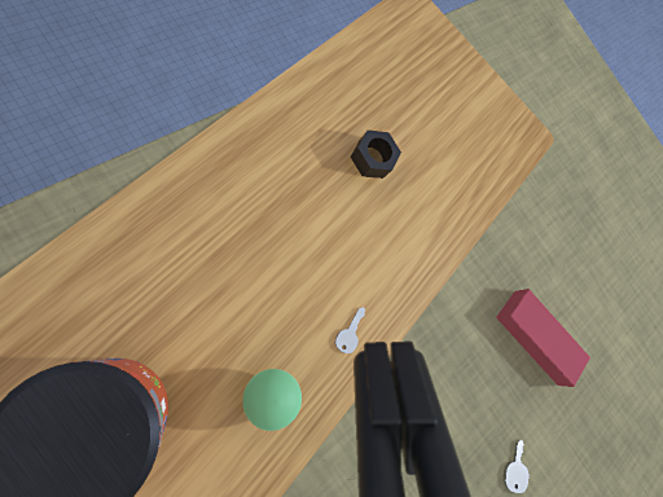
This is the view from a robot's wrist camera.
By my estimate, the spot at pixel column 574, row 45 is 55.1cm from the camera.
The depth at the key at pixel column 350, row 334 is 35.4cm.
The can at pixel column 82, row 430 lies at roughly 19.0cm from the camera.
Of the nut at pixel column 383, row 149 and the ball at pixel column 272, row 399, the more remote from the camera is the nut.
When the spot at pixel column 45, row 466 and the spot at pixel column 417, row 162 are compared by distance to the camera, the closer is the spot at pixel column 45, row 466.
